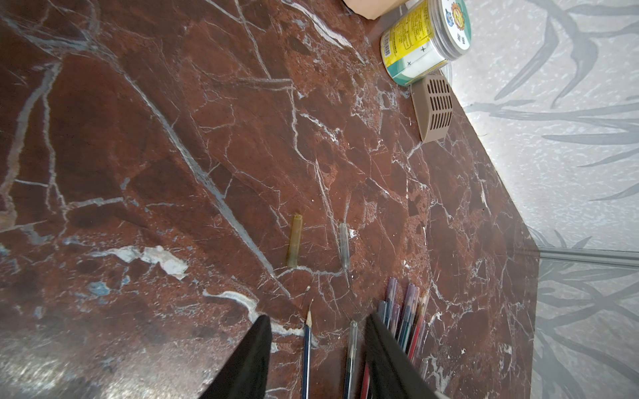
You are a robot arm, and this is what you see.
Query: The yellowish cap: nearer than 100 mm to the end effector's fingertips? Return a boolean.
Result: false
